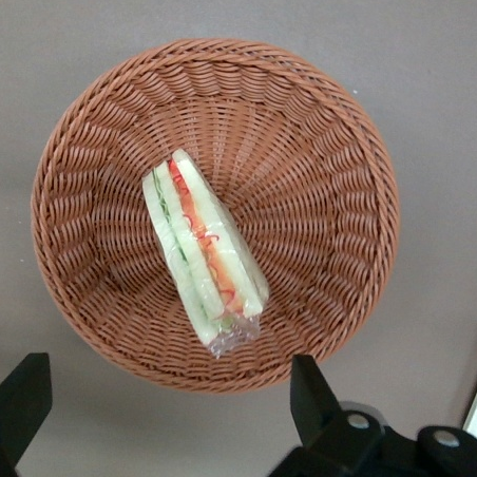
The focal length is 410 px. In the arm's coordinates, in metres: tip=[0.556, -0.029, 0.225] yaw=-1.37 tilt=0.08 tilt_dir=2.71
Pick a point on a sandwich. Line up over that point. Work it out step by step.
Sandwich: pixel (202, 248)
Going straight down, the gripper lands at: (194, 265)
Offset right in the picture: about 0.005 m
Offset up in the picture: about 0.009 m
Picture right, in the arm's axes = (cos(yaw), sin(yaw)) = (cos(-1.37), sin(-1.37)) = (0.199, -0.980)
Picture up, in the arm's axes = (-sin(yaw), cos(yaw)) = (0.980, 0.199)
Move = offset right * picture right + offset up * picture up = 0.005 * (0.199, -0.980) + 0.009 * (0.980, 0.199) = (0.010, -0.003) m
Target = tip + move = (0.556, -0.029) + (0.010, -0.003) = (0.566, -0.032) m
Length of the move = sqrt(0.010^2 + (-0.003)^2) = 0.010 m
Already lined up (within 0.02 m)? 0.010 < 0.02, so yes
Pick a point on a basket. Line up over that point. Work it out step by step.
Basket: pixel (318, 172)
Going straight down, the gripper lands at: (194, 265)
Offset right in the picture: about 0.101 m
Offset up in the picture: about 0.054 m
Picture right, in the arm's axes = (cos(yaw), sin(yaw)) = (cos(-1.37), sin(-1.37)) = (0.199, -0.980)
Picture up, in the arm's axes = (-sin(yaw), cos(yaw)) = (0.980, 0.199)
Move = offset right * picture right + offset up * picture up = 0.101 * (0.199, -0.980) + 0.054 * (0.980, 0.199) = (0.073, -0.088) m
Target = tip + move = (0.556, -0.029) + (0.073, -0.088) = (0.629, -0.117) m
Length of the move = sqrt(0.073^2 + (-0.088)^2) = 0.114 m
Already lined up (within 0.02 m)? 0.114 >= 0.02, so no
